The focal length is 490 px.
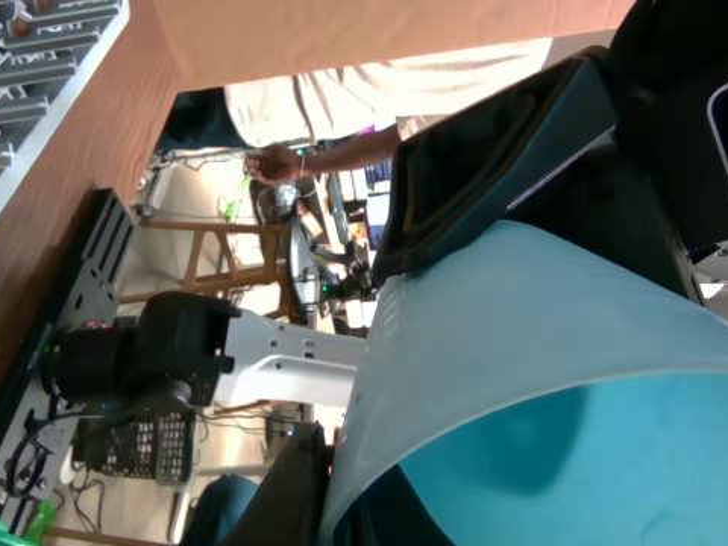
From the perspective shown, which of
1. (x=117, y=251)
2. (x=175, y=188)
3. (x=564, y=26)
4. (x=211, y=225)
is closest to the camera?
(x=117, y=251)

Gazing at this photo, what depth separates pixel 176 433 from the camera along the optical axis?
1.85 metres

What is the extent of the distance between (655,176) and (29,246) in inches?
17.55

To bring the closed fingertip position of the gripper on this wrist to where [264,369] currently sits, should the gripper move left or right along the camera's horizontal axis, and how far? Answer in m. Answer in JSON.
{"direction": "left", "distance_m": 0.069}

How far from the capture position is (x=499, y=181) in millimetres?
110

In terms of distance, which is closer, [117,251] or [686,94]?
[686,94]

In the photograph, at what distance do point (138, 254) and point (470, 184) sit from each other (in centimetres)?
236.9

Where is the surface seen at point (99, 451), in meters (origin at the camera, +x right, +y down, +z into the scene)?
(-0.977, 0.658, 1.736)

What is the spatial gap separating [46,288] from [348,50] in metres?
0.56

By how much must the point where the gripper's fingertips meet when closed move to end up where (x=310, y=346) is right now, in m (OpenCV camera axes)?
(-0.036, 0.026, 0.305)

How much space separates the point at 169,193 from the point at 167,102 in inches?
80.51

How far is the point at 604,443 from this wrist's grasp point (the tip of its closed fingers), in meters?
0.07

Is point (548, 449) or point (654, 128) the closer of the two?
point (548, 449)

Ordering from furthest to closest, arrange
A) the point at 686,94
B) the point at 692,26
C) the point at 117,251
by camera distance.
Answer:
the point at 117,251 > the point at 692,26 > the point at 686,94

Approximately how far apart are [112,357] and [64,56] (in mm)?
270

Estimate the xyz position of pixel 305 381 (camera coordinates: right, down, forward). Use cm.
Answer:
(-4.7, 8.6, 39.0)

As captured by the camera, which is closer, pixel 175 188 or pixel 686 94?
pixel 686 94

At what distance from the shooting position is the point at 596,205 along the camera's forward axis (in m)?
0.16

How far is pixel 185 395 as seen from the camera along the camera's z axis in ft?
1.17

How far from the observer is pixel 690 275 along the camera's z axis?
15.5 cm

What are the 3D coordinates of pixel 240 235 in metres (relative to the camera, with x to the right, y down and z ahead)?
(-0.684, -0.204, 2.674)

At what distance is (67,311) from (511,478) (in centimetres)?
40.7

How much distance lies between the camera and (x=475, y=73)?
3.255 ft

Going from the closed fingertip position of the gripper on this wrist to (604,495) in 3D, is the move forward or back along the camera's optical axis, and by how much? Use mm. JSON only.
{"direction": "forward", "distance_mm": 22}

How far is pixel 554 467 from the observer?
12.3 centimetres

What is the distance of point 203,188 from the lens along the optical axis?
10.232 ft

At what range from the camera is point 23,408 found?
34.7 cm
